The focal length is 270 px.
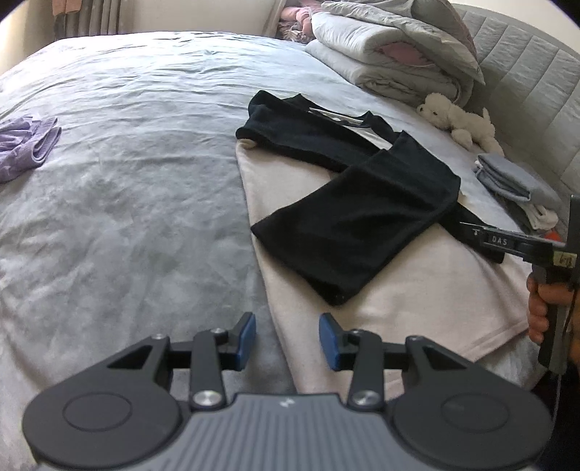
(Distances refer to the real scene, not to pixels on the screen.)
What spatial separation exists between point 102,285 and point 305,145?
271 millimetres

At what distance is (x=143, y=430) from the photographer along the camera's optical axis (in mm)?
44

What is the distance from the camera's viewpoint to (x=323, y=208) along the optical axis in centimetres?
24.5

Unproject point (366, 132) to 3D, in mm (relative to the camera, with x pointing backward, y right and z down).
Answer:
(-431, 142, -217)

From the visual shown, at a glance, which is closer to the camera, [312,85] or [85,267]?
[85,267]

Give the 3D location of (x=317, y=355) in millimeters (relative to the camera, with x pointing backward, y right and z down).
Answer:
(-156, 19, 61)

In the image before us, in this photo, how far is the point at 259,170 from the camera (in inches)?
10.51

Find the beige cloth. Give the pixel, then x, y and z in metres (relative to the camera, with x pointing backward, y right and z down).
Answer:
(416, 290), at (-0.216, 0.114, 0.031)

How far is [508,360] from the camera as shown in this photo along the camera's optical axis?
19.1 cm

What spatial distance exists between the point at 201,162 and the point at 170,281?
145mm

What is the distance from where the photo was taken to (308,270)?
0.189 metres

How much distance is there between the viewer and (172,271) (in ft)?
0.569

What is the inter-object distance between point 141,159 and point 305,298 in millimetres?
216

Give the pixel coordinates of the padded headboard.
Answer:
(525,65)

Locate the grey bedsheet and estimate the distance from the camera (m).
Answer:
[127, 180], 0.217 m

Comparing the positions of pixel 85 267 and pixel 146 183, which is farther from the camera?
pixel 146 183

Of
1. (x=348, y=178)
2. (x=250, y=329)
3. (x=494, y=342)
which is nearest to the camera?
(x=250, y=329)

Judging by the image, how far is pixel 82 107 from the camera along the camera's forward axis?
0.299m

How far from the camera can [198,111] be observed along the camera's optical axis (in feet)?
1.109

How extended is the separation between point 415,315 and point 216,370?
178 mm
